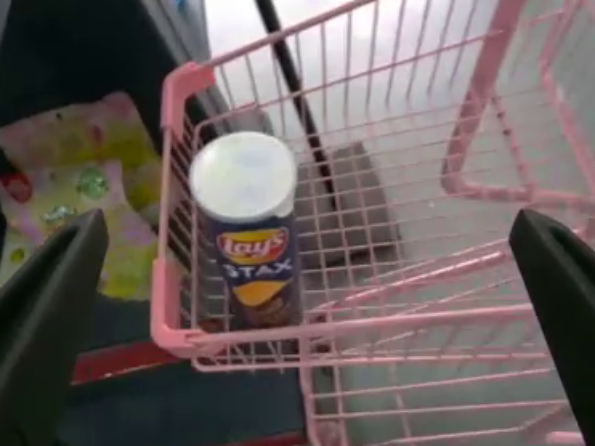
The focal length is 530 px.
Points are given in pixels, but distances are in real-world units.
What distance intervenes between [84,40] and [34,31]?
5.6 centimetres

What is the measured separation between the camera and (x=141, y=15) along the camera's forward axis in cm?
60.7

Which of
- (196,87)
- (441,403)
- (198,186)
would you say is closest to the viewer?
(198,186)

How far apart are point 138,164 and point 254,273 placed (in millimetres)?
312

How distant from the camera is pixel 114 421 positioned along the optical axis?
1.014 m

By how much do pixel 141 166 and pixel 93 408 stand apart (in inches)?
25.25

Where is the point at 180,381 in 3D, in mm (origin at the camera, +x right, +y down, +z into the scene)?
(-235, 316, 1021)

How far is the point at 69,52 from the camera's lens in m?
0.633

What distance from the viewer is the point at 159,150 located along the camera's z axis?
0.688 metres

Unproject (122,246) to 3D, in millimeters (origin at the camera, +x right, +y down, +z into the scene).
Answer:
(-204, 28, 597)

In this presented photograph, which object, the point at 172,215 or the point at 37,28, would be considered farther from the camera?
the point at 37,28

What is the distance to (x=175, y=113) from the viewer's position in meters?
0.538

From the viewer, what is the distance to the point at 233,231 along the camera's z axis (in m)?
0.342

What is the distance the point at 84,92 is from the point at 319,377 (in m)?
0.661

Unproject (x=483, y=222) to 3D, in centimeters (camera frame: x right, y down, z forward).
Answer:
(40.3, 0.0, 117.4)

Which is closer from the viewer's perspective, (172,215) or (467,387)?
(172,215)

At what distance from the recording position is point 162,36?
0.646 m

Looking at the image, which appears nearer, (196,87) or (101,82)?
(196,87)

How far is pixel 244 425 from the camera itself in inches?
37.58

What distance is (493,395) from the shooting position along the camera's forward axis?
38.32 inches

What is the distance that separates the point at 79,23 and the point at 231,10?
1.321 metres

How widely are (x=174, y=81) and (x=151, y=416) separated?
0.716 m

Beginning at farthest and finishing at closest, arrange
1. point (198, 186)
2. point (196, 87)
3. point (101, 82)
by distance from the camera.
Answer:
point (101, 82)
point (196, 87)
point (198, 186)
